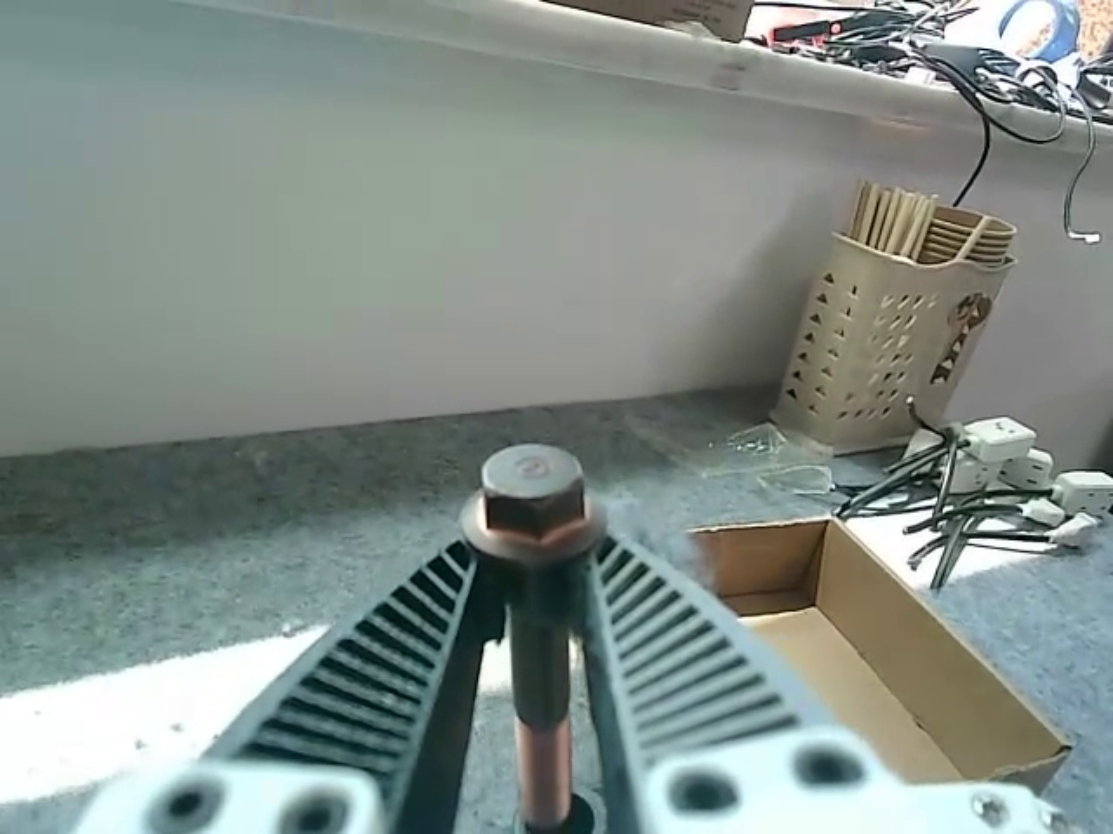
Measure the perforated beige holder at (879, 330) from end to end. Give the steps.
Physical size ≈ 15.3 cm
Edges: (837, 453), (918, 264)
Apparent size = √((918 − 837)² + (453 − 264)²) = 206 px
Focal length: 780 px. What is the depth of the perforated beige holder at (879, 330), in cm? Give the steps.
Depth = focal length × physical size / apparent size = 780 × 15.3 / 206 = 57.9 cm
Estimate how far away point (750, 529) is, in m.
0.41
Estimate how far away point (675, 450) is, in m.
0.57
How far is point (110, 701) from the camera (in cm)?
30.7
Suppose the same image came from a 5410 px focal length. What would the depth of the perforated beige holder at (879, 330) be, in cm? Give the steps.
Depth = focal length × physical size / apparent size = 5410 × 15.3 / 206 = 401.8 cm
